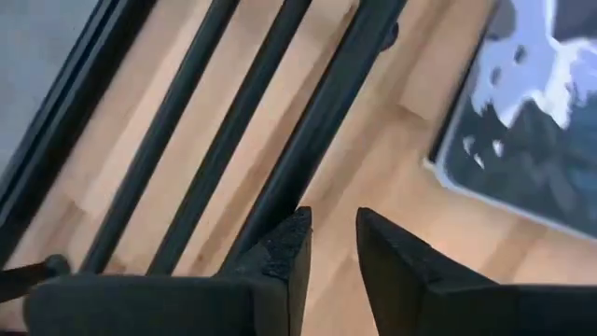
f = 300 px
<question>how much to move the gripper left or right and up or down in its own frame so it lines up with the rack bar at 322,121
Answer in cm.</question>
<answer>Left: 0.3 cm / up: 3.6 cm.</answer>
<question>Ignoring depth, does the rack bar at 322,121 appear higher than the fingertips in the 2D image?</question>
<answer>Yes.</answer>
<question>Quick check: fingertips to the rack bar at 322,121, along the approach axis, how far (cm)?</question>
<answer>About 0.7 cm.</answer>
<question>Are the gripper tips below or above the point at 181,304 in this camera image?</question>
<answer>Above.</answer>
